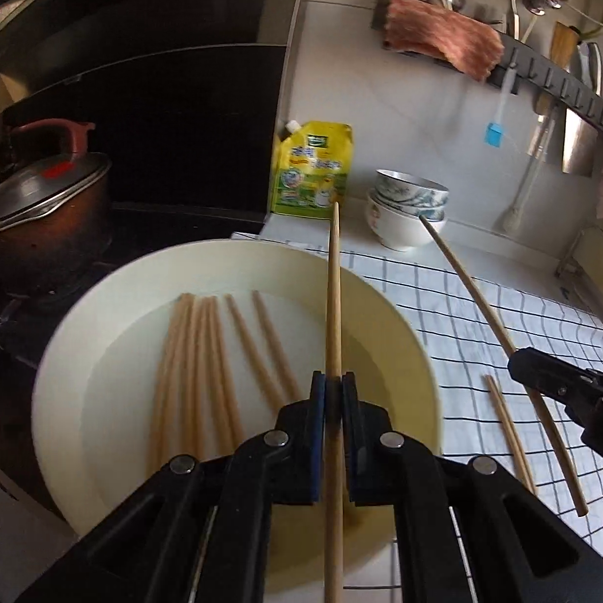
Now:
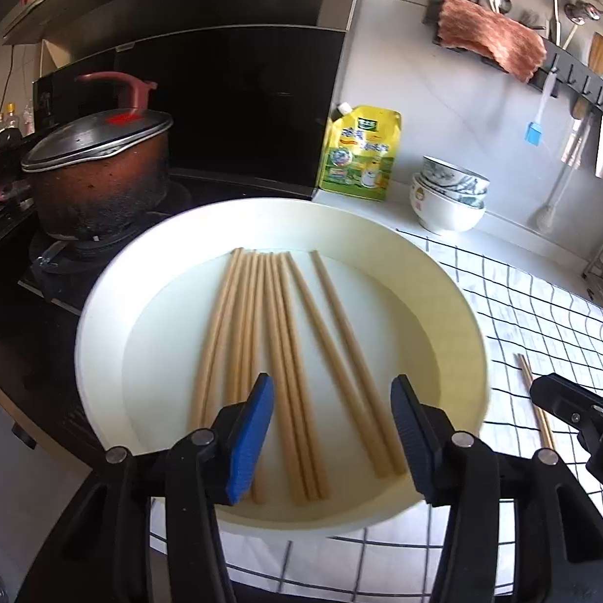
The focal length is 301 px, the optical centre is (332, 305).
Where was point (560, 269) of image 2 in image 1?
[531, 271]
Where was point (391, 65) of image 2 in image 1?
[340, 76]
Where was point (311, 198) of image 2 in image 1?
[263, 225]
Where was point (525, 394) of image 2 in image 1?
[494, 418]
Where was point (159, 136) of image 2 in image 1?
[97, 183]
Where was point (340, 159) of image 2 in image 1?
[292, 181]
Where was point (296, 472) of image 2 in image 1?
hidden
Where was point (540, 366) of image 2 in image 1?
[511, 385]
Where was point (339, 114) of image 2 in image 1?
[288, 133]
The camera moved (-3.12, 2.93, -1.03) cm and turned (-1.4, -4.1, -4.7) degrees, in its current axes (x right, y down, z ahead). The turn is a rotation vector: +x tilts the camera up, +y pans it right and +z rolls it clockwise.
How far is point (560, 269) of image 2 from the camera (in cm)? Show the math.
Same point in image 1: (531, 271)
Lens distortion: too large to triangulate
Depth by eye ~ 54.3 cm
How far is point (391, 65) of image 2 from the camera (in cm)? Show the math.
Same point in image 1: (340, 76)
Lens distortion: too large to triangulate
Depth by eye ~ 39.6 cm
